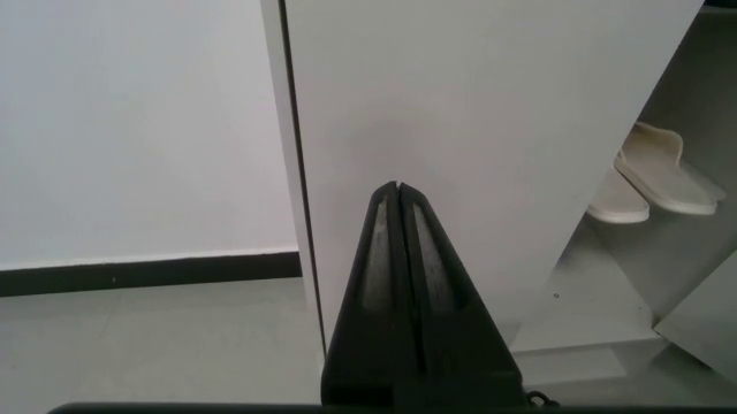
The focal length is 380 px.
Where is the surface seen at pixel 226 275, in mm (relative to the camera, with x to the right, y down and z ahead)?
(-265, 118, 718)

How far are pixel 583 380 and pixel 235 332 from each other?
0.58m

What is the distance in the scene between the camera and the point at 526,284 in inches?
14.88

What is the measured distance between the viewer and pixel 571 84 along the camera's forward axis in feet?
0.76

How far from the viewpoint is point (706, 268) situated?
1.503 ft

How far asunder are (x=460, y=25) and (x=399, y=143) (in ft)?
0.25

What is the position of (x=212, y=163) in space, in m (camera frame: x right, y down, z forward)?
(-0.229, -0.073, 0.564)

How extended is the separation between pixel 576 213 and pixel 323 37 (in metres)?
0.25

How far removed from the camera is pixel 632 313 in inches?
21.61

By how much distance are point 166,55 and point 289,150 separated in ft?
1.10

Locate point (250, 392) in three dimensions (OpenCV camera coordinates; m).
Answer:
(-0.182, 0.282, 0.594)

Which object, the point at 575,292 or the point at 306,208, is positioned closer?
the point at 306,208

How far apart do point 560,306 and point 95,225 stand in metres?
0.74

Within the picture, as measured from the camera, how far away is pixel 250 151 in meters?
0.56

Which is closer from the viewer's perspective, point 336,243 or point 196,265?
point 336,243

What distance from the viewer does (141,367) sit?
2.035ft

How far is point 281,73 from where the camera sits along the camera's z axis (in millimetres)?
198

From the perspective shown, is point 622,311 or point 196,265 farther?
point 196,265

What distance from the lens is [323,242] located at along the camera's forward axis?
29.1 centimetres

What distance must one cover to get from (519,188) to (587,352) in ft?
1.60

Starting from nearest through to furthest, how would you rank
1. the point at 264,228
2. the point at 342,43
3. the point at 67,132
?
the point at 342,43, the point at 67,132, the point at 264,228

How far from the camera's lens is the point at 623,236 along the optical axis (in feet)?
1.96

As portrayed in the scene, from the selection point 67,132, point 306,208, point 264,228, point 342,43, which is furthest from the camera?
point 264,228
